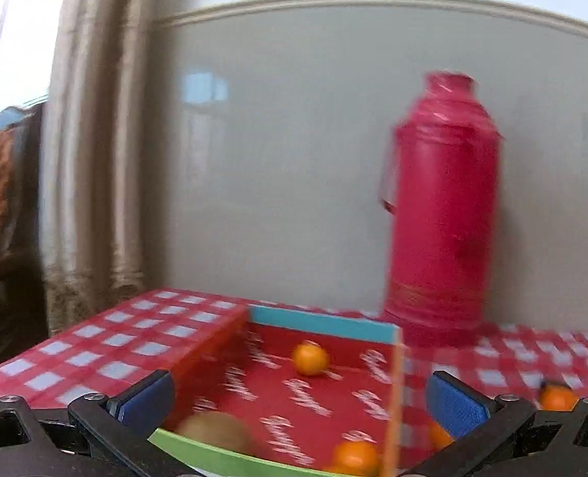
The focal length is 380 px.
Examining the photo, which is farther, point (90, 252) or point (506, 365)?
point (90, 252)

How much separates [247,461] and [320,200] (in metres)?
0.50

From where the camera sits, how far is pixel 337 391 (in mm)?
346

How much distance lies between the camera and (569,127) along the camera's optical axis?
0.50 m

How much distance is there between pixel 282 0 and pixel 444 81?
35.7 cm

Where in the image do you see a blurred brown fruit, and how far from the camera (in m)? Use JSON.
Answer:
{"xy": [220, 433], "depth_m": 0.211}

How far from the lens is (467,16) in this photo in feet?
1.74

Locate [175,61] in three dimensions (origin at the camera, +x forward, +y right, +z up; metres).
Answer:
(0.685, -0.235, 0.360)

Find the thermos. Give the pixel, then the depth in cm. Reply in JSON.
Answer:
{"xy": [443, 215], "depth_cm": 43.1}

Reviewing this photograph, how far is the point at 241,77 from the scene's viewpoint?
651 millimetres

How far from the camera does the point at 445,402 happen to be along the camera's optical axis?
113mm

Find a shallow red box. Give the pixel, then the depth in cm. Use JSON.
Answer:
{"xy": [397, 399], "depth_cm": 23.8}

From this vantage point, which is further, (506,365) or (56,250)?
(56,250)

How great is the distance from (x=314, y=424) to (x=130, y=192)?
54.2 centimetres

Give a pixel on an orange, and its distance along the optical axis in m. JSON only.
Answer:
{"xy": [556, 397], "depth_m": 0.268}

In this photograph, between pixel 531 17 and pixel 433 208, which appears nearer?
pixel 433 208

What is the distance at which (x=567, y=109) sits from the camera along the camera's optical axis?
1.638 feet

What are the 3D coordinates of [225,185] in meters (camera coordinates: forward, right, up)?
(0.678, -0.122, 0.097)

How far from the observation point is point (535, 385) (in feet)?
1.14

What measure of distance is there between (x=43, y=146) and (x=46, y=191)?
97 mm

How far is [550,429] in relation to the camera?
0.235 ft
